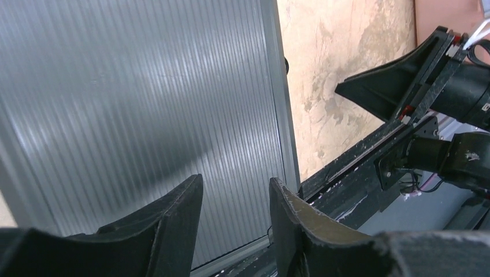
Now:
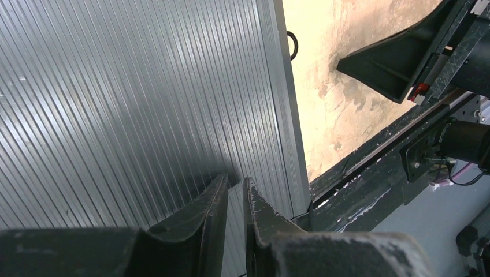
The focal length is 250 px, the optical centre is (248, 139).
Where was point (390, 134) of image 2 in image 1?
[365, 147]
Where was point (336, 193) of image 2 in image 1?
[320, 197]
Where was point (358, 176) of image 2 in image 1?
[339, 182]
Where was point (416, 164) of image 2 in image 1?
[388, 174]
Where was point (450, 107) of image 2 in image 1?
[414, 126]
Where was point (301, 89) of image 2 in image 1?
[291, 103]
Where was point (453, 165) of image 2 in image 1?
[420, 176]
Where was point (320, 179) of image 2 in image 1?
[306, 184]
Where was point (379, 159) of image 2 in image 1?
[356, 168]
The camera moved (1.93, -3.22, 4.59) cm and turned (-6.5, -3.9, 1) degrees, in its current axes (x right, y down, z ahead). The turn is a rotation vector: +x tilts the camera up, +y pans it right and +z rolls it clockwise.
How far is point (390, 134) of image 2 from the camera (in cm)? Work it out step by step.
Same point in image 1: (365, 147)
Lens distortion: small
Corrected for the turn = (365, 147) rotated by (6.5, 3.9, -1) degrees = (387, 116)
Shift in y = 116 - 134 = -18 px
Pixels from centre = 116 - 139 = -23 px
Depth = (focal length * move down - pixels from centre * move ahead) / shift = (250 * (-3.22) - (-23) * 4.59) / (-18) = (-805 - (-105.57)) / (-18) = -699.43 / (-18) = 38.9 cm
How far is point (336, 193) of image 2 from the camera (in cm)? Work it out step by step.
Same point in image 1: (320, 197)
Lens distortion: small
Corrected for the turn = (320, 197) rotated by (6.5, 3.9, -1) degrees = (338, 167)
Shift in y = 167 - 193 = -26 px
Pixels from centre = 167 - 139 = 28 px
Depth = (focal length * move down - pixels from centre * move ahead) / shift = (250 * (-3.22) - 28 * 4.59) / (-26) = (-805 - 128.52) / (-26) = -933.52 / (-26) = 35.9 cm
